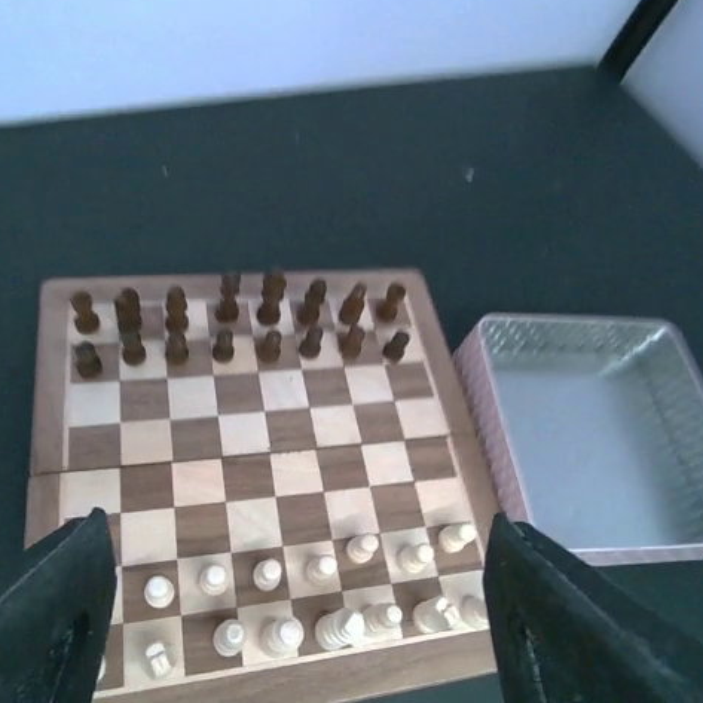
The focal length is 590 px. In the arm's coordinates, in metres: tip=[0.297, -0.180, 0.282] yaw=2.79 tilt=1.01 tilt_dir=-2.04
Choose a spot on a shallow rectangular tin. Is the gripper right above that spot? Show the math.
Shallow rectangular tin: pixel (611, 451)
Going straight down, the gripper lands at: (216, 658)
Gap right in the picture ≈ 0.289 m
Gap up in the picture ≈ 0.145 m
Picture right, in the arm's axes = (cos(yaw), sin(yaw)) = (cos(2.79), sin(2.79)) = (-0.939, 0.344)
Picture up, in the arm's axes = (-sin(yaw), cos(yaw)) = (-0.344, -0.939)
Move = gap right × picture right + gap up × picture up = 0.289 × (-0.939, 0.344) + 0.145 × (-0.344, -0.939) = (-0.321, -0.037) m
New position = tip + move = (0.297, -0.180) + (-0.321, -0.037) = (-0.024, -0.217) m
Distance to move = √((-0.321)² + (-0.037)²) = 0.323 m
Lined up (within 0.02 m)? 0.323 ≥ 0.02, so no
